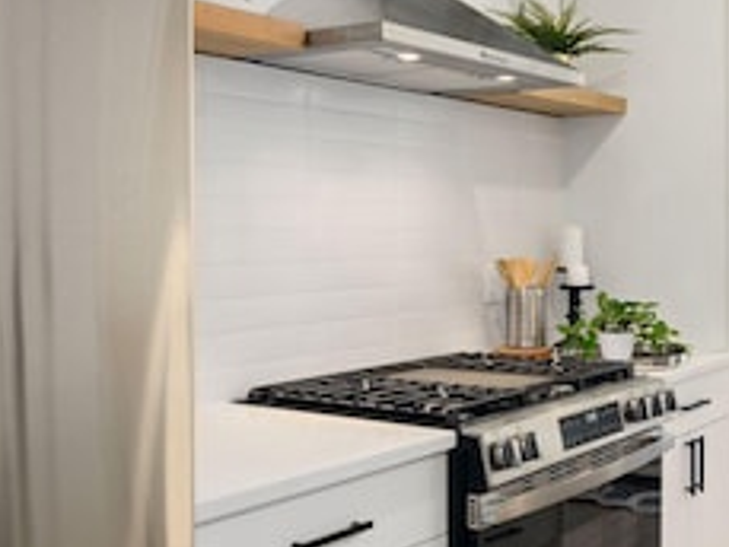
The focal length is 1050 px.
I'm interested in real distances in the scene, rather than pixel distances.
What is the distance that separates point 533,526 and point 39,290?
4.02ft

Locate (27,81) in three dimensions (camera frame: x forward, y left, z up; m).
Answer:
(1.25, 0.35, 0.21)

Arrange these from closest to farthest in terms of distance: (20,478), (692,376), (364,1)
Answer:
1. (20,478)
2. (364,1)
3. (692,376)

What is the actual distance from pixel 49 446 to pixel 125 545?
0.54 feet

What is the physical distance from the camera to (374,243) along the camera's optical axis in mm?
2825

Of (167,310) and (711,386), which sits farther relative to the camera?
(711,386)

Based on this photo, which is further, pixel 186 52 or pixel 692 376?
pixel 692 376

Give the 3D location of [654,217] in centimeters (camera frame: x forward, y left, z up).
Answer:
(325, -92, 18)

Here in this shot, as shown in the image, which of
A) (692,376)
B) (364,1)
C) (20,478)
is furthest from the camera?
(692,376)

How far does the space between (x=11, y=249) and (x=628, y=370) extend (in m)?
1.80

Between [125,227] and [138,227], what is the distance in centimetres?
2

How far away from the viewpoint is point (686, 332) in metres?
3.17

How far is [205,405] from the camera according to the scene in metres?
2.41

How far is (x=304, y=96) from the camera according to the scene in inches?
104

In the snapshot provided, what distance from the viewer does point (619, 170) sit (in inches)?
131

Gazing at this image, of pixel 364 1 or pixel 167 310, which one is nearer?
pixel 167 310

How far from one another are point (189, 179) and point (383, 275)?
1470mm

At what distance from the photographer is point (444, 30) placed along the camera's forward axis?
94.3 inches

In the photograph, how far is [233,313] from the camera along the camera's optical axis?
2.49 meters

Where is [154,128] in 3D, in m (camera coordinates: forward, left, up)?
(1.37, 0.24, 0.18)

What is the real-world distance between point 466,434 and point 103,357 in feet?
2.88

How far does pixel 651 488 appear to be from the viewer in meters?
2.57

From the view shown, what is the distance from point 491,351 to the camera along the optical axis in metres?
3.15
